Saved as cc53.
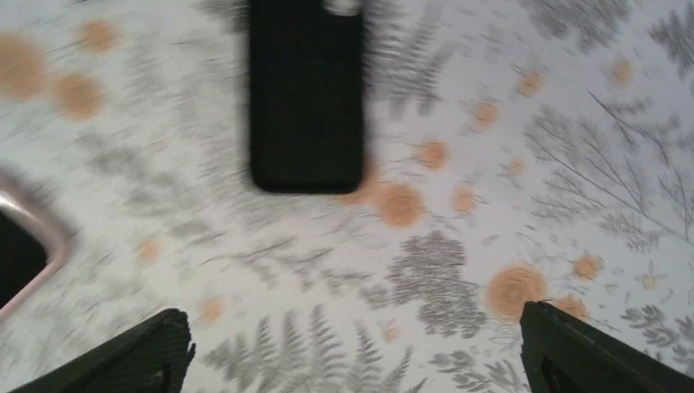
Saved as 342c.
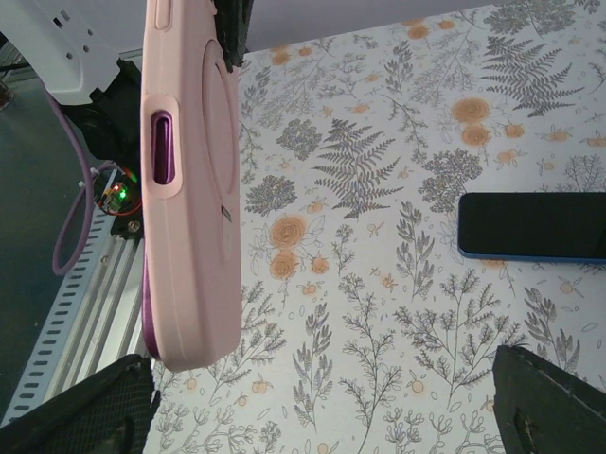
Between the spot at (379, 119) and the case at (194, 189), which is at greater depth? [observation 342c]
The spot at (379, 119)
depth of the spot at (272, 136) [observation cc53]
22.8 centimetres
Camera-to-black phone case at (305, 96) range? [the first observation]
22.5 centimetres
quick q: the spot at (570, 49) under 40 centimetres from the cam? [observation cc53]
Yes
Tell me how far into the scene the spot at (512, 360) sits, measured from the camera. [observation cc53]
25.5 centimetres
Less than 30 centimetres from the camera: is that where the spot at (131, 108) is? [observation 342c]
No
